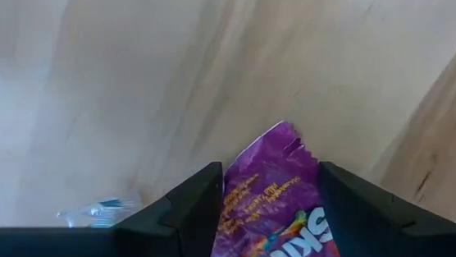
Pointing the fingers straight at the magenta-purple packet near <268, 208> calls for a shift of 3 mm to the left and 11 mm down.
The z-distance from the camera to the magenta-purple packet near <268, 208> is 106 mm.
